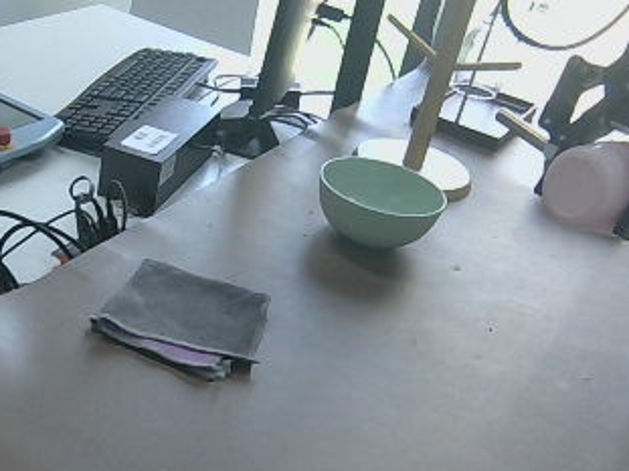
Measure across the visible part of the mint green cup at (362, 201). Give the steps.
Real size ~ 11.8 cm
Edge pixels: (320, 192), (437, 217)
Apparent size = sqrt((437 - 320)**2 + (217 - 192)**2) = 120 px
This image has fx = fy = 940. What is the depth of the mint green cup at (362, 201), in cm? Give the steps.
Depth = focal length * real size / apparent size = 940 * 11.8 / 120 = 92.4 cm
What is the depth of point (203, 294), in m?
0.824
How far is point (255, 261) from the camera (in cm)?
91.1
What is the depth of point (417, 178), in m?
1.013
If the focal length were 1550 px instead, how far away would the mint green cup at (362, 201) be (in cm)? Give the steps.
Depth = focal length * real size / apparent size = 1550 * 11.8 / 120 = 152.4 cm
